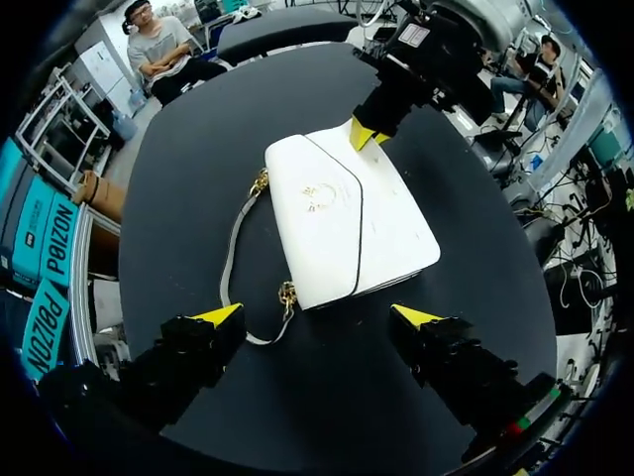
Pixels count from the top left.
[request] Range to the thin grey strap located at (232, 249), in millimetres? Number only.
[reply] 252
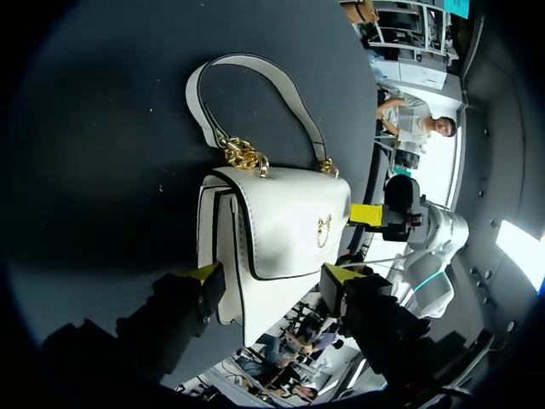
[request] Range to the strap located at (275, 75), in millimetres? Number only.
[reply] 127
